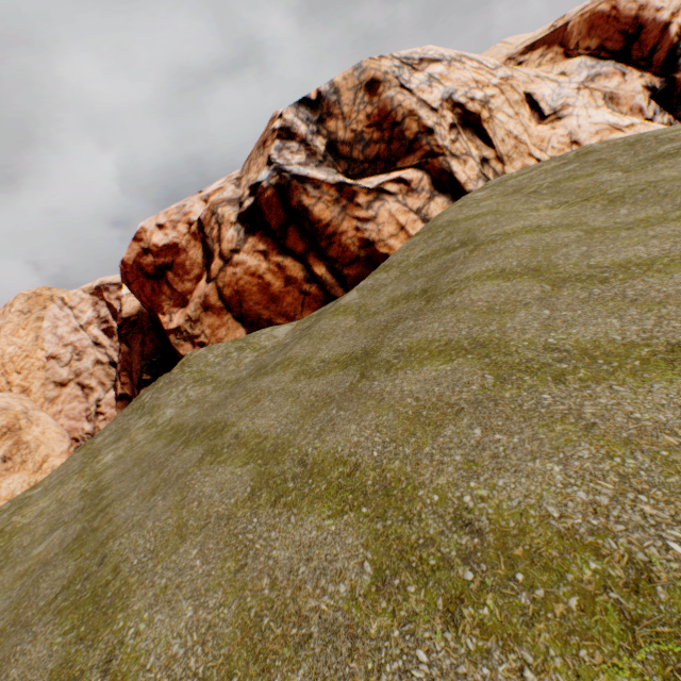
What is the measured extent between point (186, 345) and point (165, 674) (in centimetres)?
2266

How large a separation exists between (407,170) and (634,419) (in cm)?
1935

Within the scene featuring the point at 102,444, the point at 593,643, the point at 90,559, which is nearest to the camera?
the point at 593,643

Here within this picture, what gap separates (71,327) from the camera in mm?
51156

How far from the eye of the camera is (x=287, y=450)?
625 centimetres

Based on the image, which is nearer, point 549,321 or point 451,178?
point 549,321

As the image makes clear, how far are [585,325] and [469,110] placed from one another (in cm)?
2184

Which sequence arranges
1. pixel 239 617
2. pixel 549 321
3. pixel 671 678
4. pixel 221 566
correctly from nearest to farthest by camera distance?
pixel 671 678 → pixel 239 617 → pixel 221 566 → pixel 549 321

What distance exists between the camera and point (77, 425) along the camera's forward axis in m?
48.5

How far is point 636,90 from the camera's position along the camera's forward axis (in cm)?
2703

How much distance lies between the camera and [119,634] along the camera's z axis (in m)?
4.12

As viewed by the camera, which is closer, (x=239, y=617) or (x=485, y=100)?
(x=239, y=617)

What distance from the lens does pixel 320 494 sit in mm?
4645

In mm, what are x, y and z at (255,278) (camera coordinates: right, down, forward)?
(-5419, -3988, 21812)

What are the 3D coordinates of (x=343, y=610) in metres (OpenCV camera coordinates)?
(0.02, 2.38, 3.01)

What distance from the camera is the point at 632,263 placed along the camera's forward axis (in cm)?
640

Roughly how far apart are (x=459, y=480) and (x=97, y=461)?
18.1 metres

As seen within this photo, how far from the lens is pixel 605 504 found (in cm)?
278

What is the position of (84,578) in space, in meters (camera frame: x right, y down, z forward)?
(-4.51, 4.19, 6.00)

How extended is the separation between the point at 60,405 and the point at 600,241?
208 feet

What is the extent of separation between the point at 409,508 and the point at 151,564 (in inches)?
164

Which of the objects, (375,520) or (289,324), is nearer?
(375,520)

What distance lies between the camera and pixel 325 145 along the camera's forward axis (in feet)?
73.7
